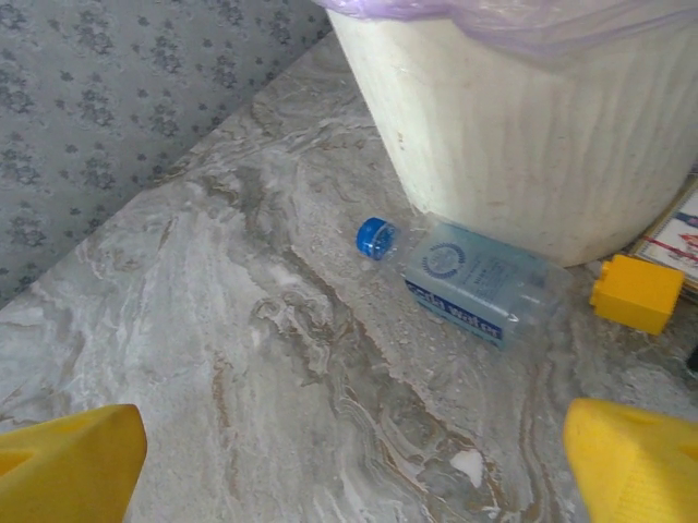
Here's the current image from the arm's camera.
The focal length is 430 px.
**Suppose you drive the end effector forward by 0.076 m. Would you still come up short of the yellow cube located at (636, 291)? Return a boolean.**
true

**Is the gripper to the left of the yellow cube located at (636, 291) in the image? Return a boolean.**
true

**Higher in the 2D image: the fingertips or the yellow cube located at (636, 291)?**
the yellow cube located at (636, 291)

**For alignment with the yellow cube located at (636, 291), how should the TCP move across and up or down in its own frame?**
0.176 m right and 0.056 m down

